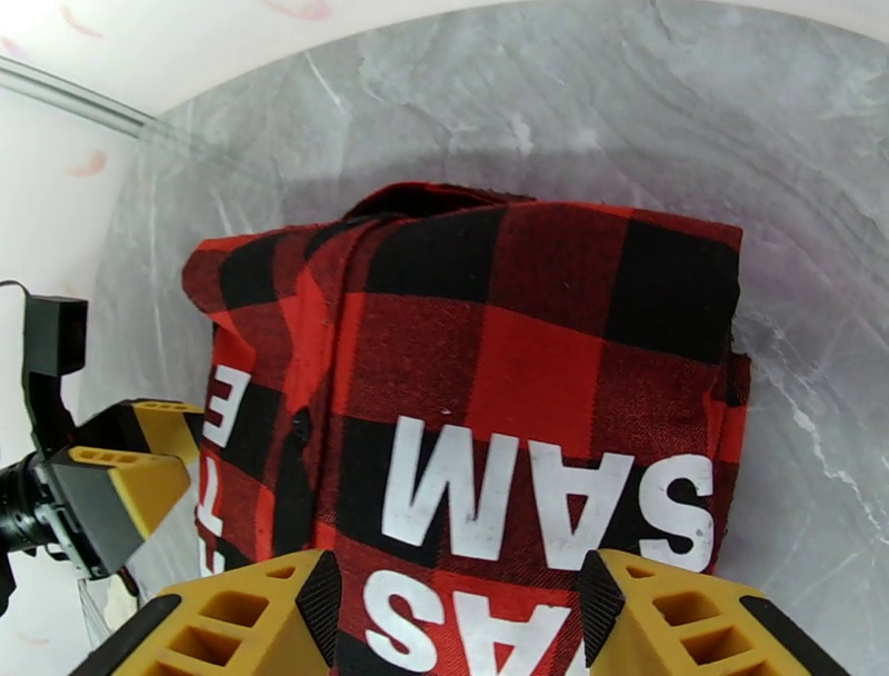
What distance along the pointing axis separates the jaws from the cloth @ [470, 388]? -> 5.3 centimetres
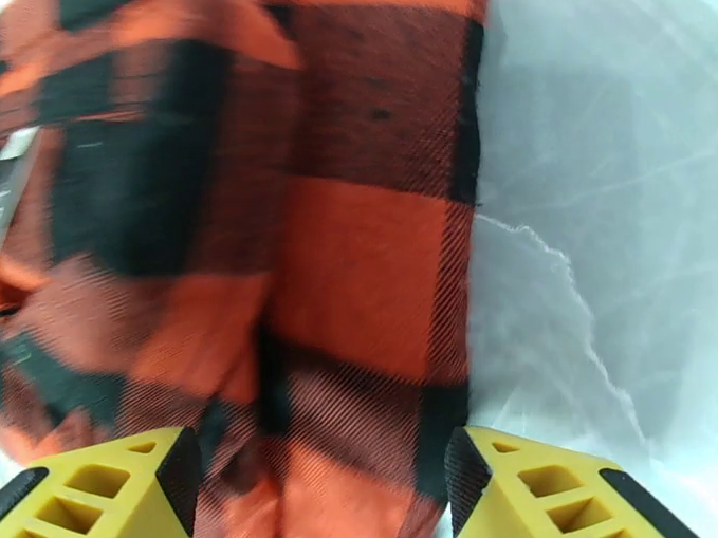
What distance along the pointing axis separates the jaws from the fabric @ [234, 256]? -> 3.1 centimetres
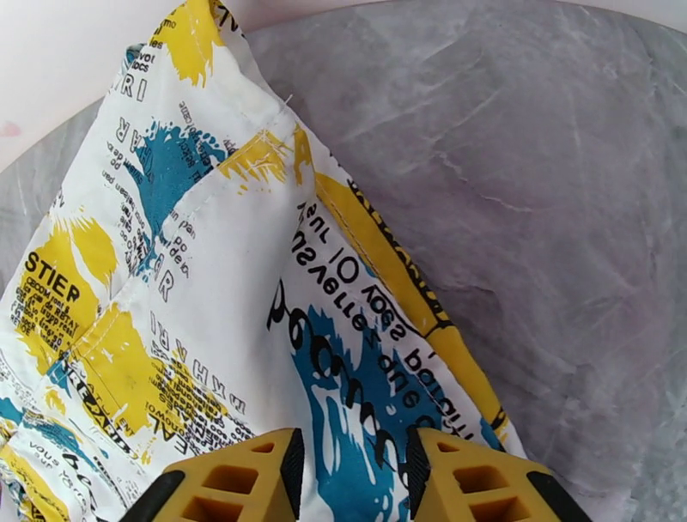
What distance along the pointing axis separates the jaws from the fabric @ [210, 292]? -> 2.4 centimetres
